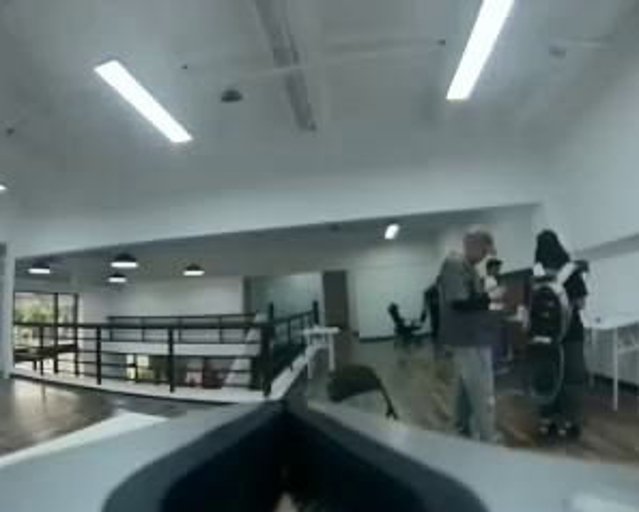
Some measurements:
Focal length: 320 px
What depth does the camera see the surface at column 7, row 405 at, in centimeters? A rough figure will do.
I'd estimate 242 centimeters.
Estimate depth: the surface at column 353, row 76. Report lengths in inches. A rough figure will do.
About 116 inches.
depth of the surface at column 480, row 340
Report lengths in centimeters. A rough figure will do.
Close to 200 centimeters.
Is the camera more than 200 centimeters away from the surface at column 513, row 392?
yes
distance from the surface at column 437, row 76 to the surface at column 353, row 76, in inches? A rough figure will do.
It's about 34 inches.
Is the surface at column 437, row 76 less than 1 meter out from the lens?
no
